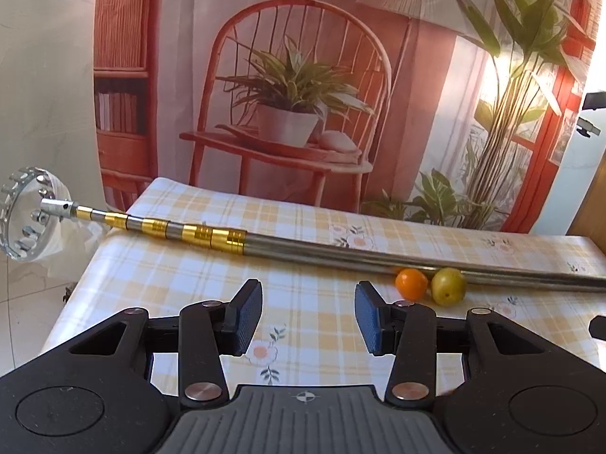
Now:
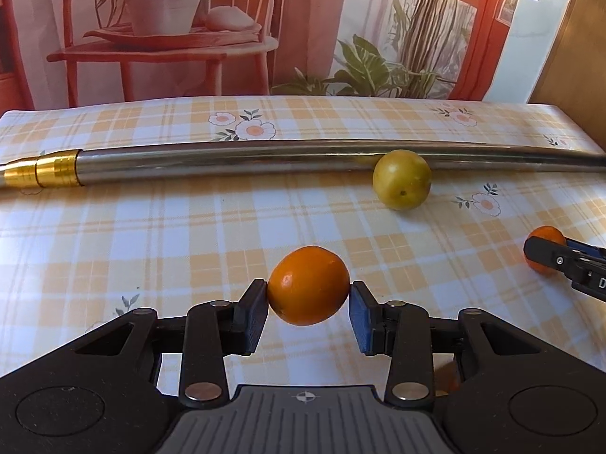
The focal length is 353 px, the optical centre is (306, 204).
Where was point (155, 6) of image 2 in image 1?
[280, 119]
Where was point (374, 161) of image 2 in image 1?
[433, 273]
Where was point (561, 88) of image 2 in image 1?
[593, 221]
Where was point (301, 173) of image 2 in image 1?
[388, 275]
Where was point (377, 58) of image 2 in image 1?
[448, 189]
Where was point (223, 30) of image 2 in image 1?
[331, 150]
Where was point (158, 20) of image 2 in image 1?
[281, 131]
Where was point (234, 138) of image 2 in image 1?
[346, 245]
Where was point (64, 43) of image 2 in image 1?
[197, 127]
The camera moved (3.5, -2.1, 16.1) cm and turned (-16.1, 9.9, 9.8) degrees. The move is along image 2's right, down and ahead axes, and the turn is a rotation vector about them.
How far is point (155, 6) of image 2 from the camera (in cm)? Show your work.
Same point in image 1: (280, 119)
Lens distortion: too large to triangulate
Estimated depth ≈ 51.6 cm
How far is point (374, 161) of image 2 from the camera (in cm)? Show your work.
Same point in image 1: (433, 273)
Lens distortion: too large to triangulate
Estimated depth ≈ 28.6 cm
